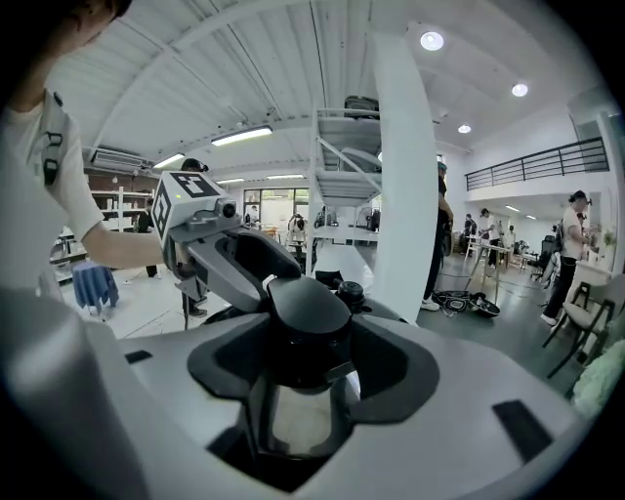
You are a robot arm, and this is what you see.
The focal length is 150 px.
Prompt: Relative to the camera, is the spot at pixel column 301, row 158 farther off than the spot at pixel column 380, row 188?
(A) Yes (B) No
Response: A

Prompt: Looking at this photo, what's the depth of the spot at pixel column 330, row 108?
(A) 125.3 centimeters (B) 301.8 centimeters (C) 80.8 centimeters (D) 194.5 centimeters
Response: C

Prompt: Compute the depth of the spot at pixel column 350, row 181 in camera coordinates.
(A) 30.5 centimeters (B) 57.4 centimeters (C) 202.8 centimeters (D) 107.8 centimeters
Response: D

